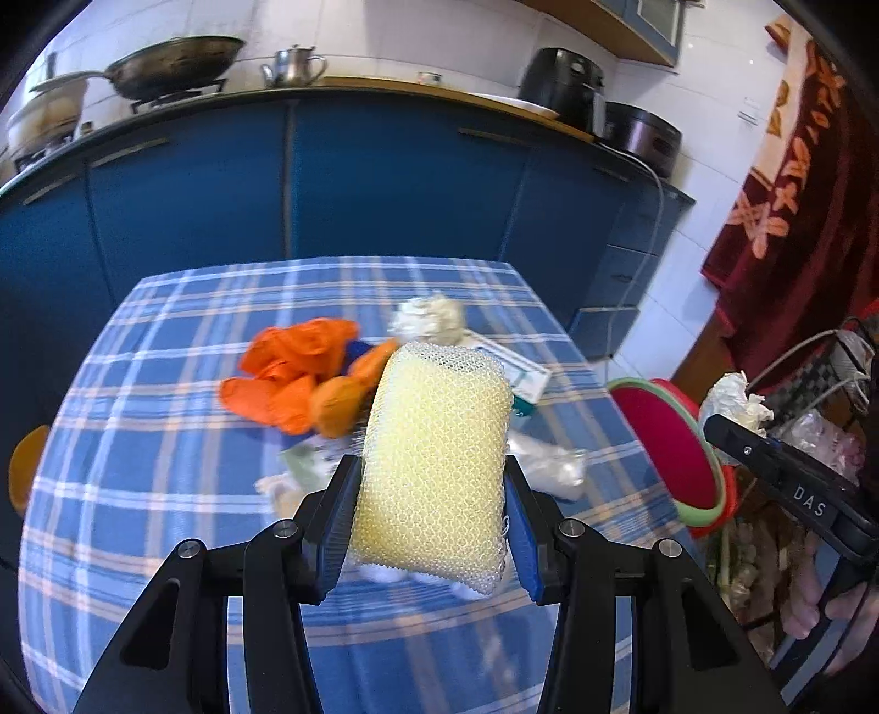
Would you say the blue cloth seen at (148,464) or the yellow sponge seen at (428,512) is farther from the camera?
The blue cloth.

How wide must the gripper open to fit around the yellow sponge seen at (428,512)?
0.047m.

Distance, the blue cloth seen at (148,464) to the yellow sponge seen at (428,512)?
0.216m.

